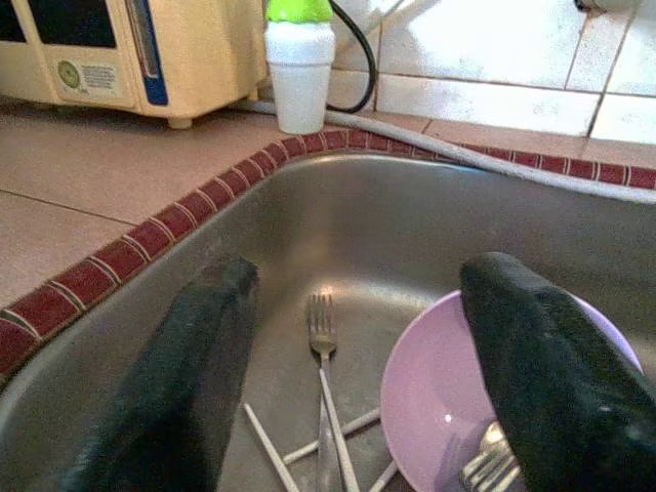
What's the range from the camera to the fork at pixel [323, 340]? 13.7 inches
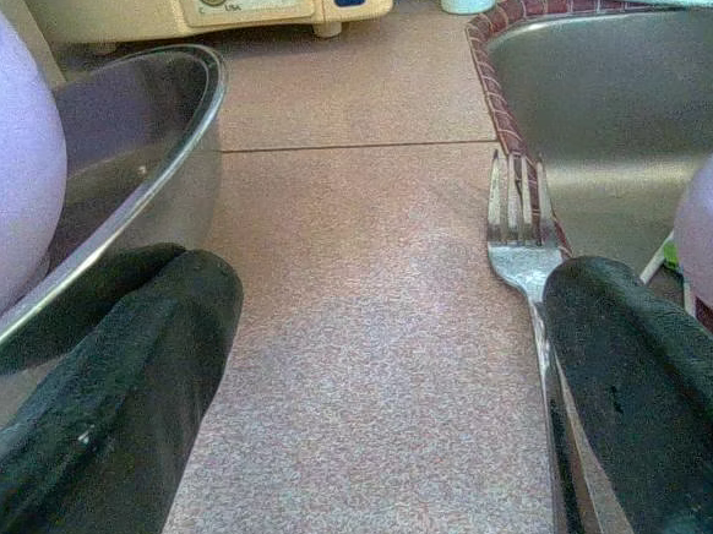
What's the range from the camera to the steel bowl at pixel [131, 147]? 7.0 inches
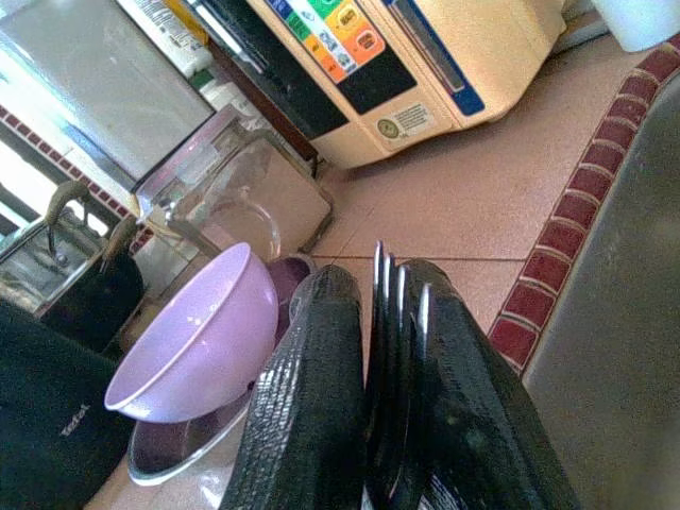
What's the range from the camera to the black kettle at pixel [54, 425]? 13.9 inches
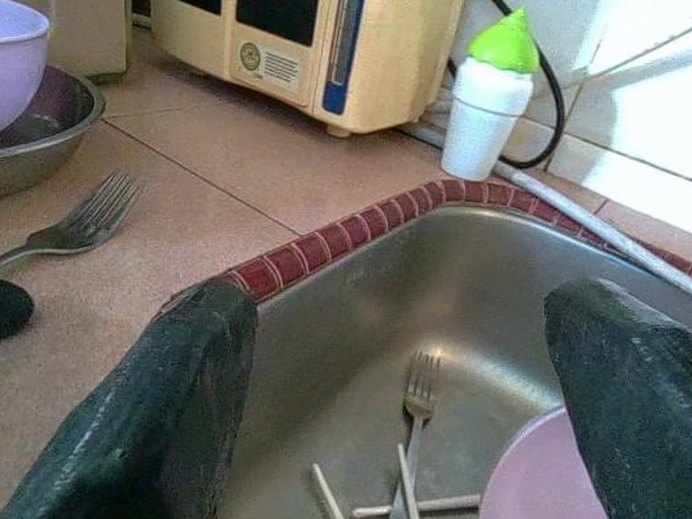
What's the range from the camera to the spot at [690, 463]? 2.3 inches
